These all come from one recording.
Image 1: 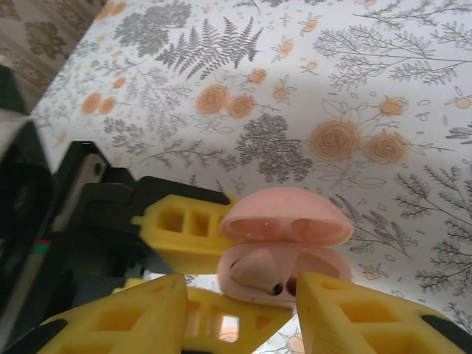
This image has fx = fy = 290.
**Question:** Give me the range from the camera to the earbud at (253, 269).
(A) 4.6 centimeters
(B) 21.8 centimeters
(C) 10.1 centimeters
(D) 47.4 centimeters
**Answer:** (C) 10.1 centimeters

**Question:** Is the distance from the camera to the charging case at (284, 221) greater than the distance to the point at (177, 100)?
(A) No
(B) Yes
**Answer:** (A) No

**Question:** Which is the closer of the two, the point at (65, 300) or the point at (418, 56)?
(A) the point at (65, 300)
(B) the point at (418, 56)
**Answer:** (A) the point at (65, 300)

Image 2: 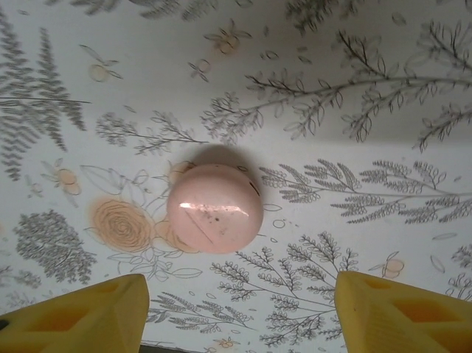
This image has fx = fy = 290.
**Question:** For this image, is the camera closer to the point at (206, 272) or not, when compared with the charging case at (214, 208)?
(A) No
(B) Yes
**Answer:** (A) No

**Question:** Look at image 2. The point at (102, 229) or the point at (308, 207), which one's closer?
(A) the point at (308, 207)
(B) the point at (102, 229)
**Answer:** (A) the point at (308, 207)

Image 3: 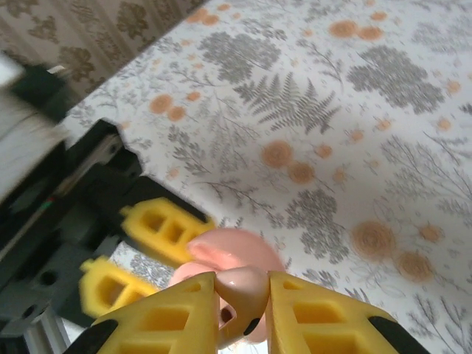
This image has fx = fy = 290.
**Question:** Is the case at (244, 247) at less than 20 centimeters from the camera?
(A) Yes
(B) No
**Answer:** (A) Yes

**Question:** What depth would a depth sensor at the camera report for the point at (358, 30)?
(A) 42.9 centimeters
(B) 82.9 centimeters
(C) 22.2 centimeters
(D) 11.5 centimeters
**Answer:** (A) 42.9 centimeters

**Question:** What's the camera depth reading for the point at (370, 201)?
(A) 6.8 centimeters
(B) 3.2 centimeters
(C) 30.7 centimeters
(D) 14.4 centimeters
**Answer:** (C) 30.7 centimeters

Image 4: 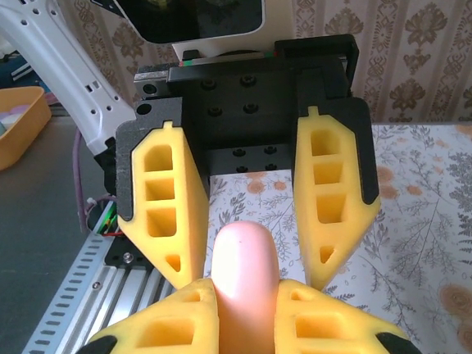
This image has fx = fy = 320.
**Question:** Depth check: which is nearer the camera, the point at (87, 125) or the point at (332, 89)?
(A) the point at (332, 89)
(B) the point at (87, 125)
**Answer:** (A) the point at (332, 89)

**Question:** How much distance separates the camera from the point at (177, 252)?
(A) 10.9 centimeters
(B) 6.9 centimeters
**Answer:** (A) 10.9 centimeters

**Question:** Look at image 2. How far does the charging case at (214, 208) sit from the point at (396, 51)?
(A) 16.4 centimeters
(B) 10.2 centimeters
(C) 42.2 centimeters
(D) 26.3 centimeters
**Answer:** (B) 10.2 centimeters

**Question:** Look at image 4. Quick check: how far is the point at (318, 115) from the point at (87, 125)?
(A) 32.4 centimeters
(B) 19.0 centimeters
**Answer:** (A) 32.4 centimeters

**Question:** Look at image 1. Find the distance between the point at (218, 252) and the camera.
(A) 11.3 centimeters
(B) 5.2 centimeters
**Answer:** (A) 11.3 centimeters

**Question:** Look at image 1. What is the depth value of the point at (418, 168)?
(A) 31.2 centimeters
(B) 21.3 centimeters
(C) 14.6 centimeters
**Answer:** (B) 21.3 centimeters

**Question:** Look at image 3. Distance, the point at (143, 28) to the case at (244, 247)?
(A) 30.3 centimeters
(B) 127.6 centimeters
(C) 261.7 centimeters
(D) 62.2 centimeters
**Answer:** (D) 62.2 centimeters

